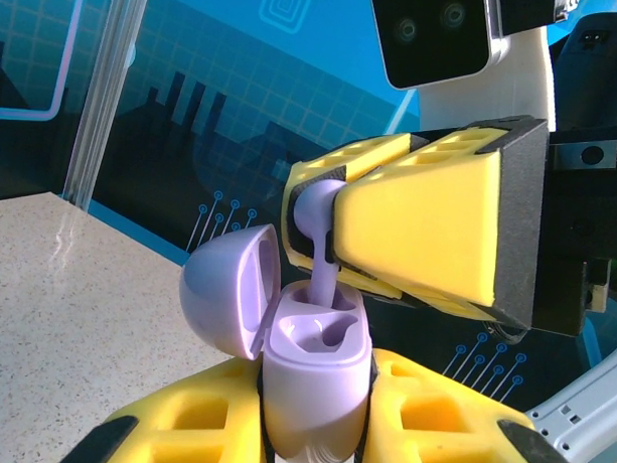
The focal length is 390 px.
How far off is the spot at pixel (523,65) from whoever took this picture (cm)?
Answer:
approx. 13.7 centimeters
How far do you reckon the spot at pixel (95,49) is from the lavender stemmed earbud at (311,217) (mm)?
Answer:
approx. 764 millimeters
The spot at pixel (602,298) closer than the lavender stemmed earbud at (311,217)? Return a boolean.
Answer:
false
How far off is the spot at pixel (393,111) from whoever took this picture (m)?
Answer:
approx. 0.627 meters
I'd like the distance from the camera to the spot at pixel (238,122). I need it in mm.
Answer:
approx. 691 millimeters
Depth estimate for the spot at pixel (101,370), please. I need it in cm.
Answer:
approx. 44.0 centimeters
